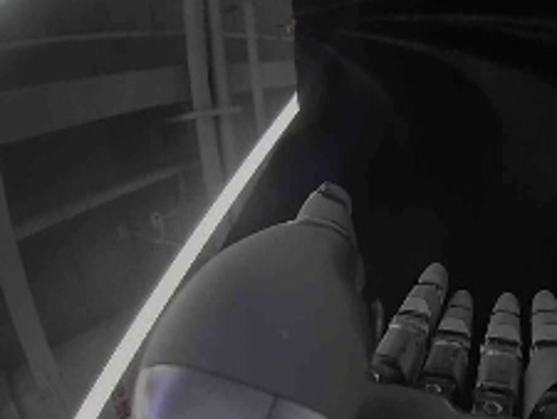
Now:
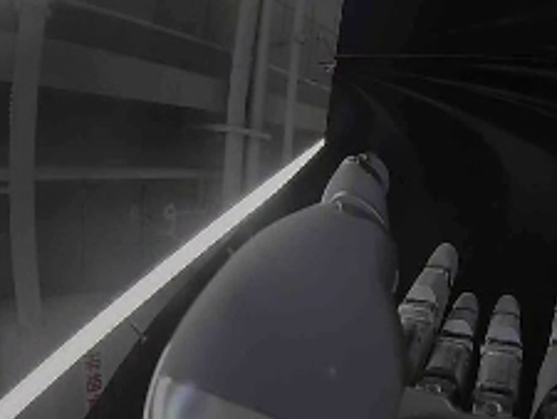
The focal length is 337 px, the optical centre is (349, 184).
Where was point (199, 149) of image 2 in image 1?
[171, 145]
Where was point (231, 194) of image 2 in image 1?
[213, 180]
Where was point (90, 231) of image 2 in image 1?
[84, 267]
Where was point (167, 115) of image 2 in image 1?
[132, 122]
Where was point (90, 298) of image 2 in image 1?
[100, 331]
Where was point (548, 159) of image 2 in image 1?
[535, 82]
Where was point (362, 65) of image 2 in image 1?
[323, 17]
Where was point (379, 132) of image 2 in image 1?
[354, 88]
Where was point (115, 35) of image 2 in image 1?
[61, 62]
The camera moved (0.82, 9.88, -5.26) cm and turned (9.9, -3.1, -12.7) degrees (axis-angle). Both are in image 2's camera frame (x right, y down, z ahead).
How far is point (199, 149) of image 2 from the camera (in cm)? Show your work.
In image 1: (171, 145)
Lens distortion: too large to triangulate
Estimated depth ≈ 224.4 cm
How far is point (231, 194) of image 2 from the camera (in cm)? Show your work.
In image 1: (213, 180)
Lens distortion: too large to triangulate
Estimated depth ≈ 220.8 cm
